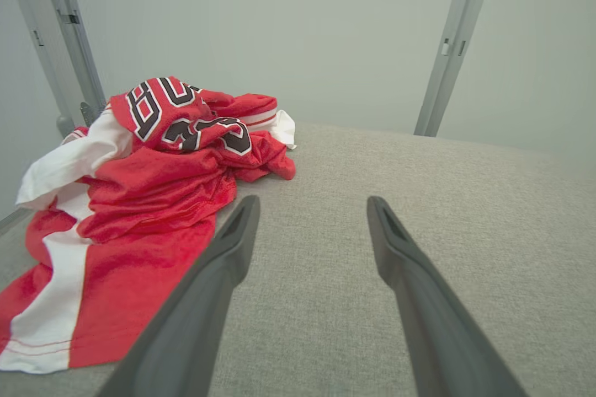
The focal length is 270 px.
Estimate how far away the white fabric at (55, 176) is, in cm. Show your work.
True size ≈ 10.5 cm
Endpoints: (18, 204), (123, 127)
Apparent size = √((123 - 18)² + (204 - 127)²) = 130 px
Depth = focal length · true size / apparent size = 270 · 10.5 / 130 = 21.8 cm
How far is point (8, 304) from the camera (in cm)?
16.0
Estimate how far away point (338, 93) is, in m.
0.627
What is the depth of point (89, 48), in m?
0.656
